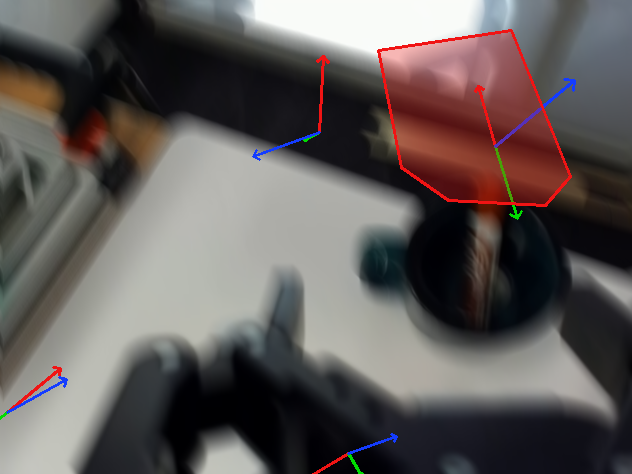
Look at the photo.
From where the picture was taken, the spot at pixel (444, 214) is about 12.6 inches away.
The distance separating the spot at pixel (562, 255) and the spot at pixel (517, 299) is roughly 1.9 inches.
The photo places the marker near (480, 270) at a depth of 12.5 inches.
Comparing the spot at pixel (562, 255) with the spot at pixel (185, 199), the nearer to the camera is the spot at pixel (562, 255).
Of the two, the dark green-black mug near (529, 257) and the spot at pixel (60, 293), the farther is the spot at pixel (60, 293).
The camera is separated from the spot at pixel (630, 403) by 3.3 inches.
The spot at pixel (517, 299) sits 12.9 inches from the camera.
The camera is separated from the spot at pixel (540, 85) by 43.4 inches.
